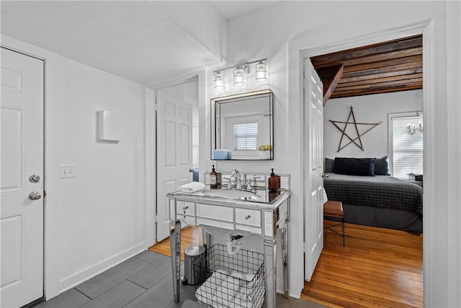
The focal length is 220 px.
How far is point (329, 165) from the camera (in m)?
5.105
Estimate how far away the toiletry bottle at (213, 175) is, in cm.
210.4
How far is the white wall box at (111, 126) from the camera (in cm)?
227.0
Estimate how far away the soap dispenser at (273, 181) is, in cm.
183.5
